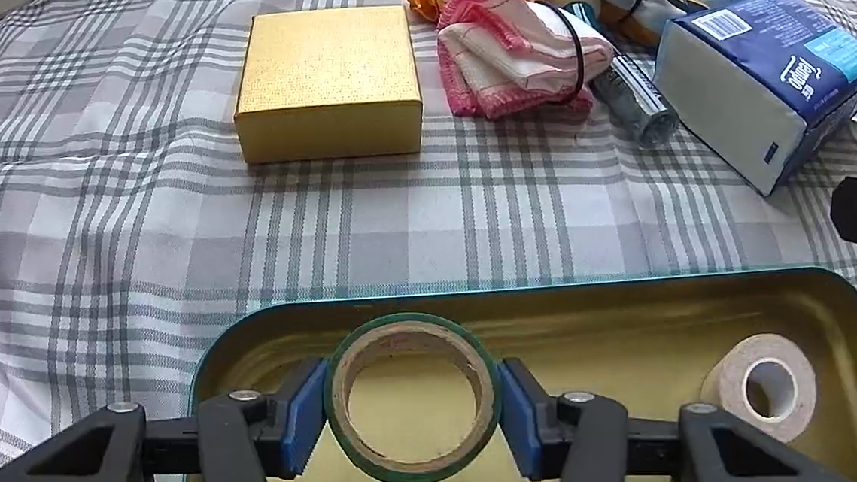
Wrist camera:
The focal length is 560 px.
Question: How wide does the gold box measure (cm)?
Answer: roughly 8.5 cm

Question: Determine whether the beige tape roll at 764,379 or the green-edged tape roll at 401,331 is closer to the camera.
Answer: the green-edged tape roll

Question: How far away from the viewer does the gold box sit (cm)?
Answer: roughly 25.6 cm

